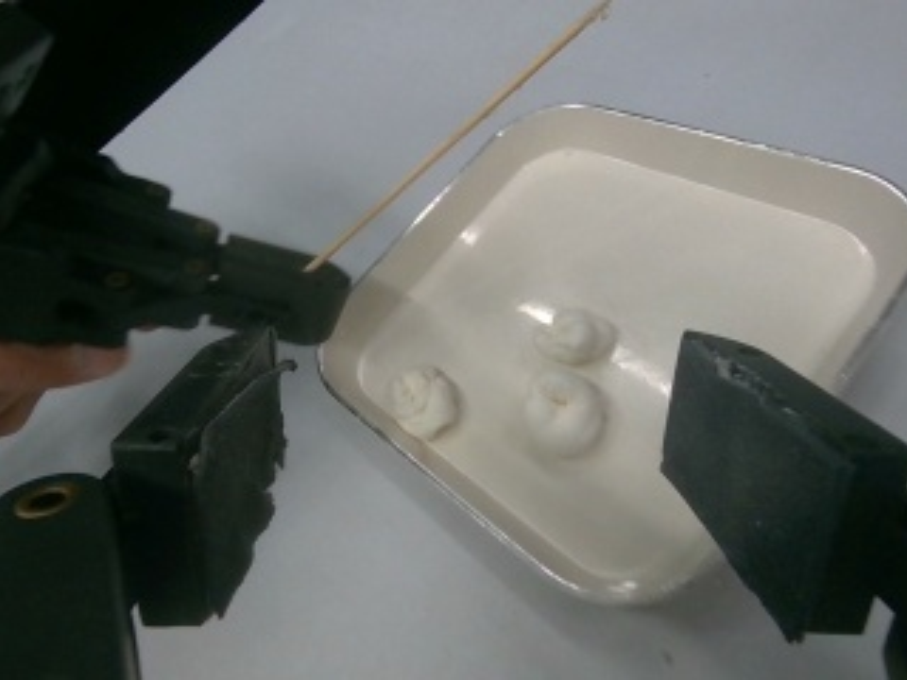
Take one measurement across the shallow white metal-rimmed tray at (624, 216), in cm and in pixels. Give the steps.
Physical span ≈ 14.9 cm
Edges: (470, 509), (740, 141)
Span in pixels = √((740 − 470)² + (509 − 141)²) = 456 px
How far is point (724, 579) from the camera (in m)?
0.16
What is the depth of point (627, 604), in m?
0.16
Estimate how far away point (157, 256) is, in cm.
17.0
